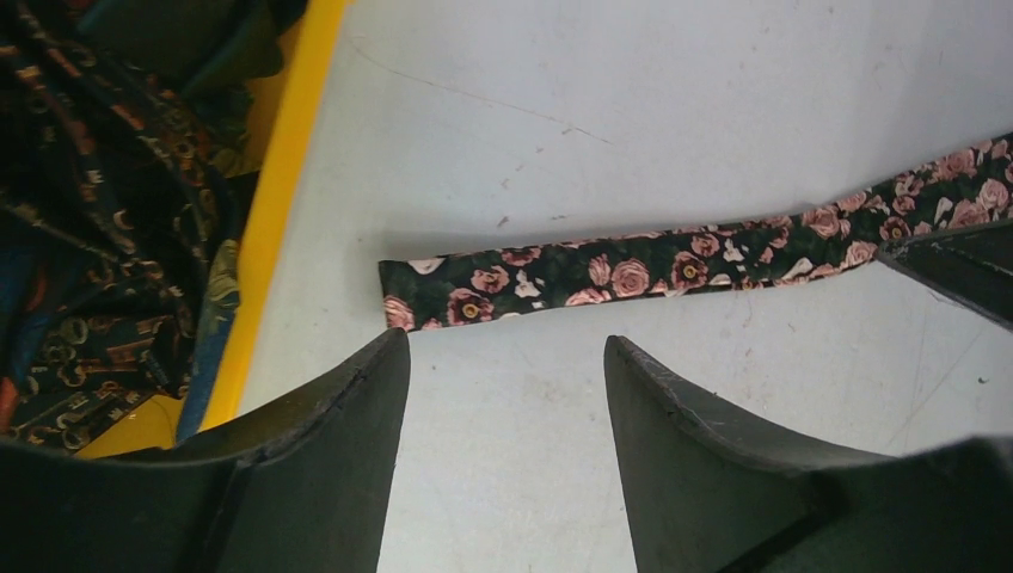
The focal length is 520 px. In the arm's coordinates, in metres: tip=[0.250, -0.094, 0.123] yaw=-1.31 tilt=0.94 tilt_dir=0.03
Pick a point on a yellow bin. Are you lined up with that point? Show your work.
Yellow bin: pixel (283, 114)
Where the gripper would land if lowered vertically: (442, 328)
Offset right in the image ≈ -0.065 m
Offset up in the image ≈ 0.079 m
Image right, in the arm's axes = (cos(yaw), sin(yaw)) = (cos(-1.31), sin(-1.31)) = (0.258, -0.966)
Image up, in the arm's axes = (-sin(yaw), cos(yaw)) = (0.966, 0.258)
Move = offset right * image right + offset up * image up = -0.065 * (0.258, -0.966) + 0.079 * (0.966, 0.258) = (0.060, 0.083) m
Target = tip + move = (0.250, -0.094) + (0.060, 0.083) = (0.310, -0.011) m
Length of the move = sqrt(0.060^2 + 0.083^2) = 0.102 m
Lined up (within 0.02 m)? 0.102 >= 0.02, so no
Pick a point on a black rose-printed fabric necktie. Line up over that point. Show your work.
Black rose-printed fabric necktie: pixel (476, 287)
Where the gripper would land if lowered vertically: (442, 328)
Offset right in the image ≈ 0.017 m
Offset up in the image ≈ 0.020 m
Image right, in the arm's axes = (cos(yaw), sin(yaw)) = (cos(-1.31), sin(-1.31)) = (0.258, -0.966)
Image up, in the arm's axes = (-sin(yaw), cos(yaw)) = (0.966, 0.258)
Move = offset right * image right + offset up * image up = 0.017 * (0.258, -0.966) + 0.020 * (0.966, 0.258) = (0.024, -0.011) m
Target = tip + move = (0.250, -0.094) + (0.024, -0.011) = (0.274, -0.105) m
Length of the move = sqrt(0.024^2 + (-0.011)^2) = 0.026 m
Lined up to begin with (within 0.02 m)? 0.026 >= 0.02, so no
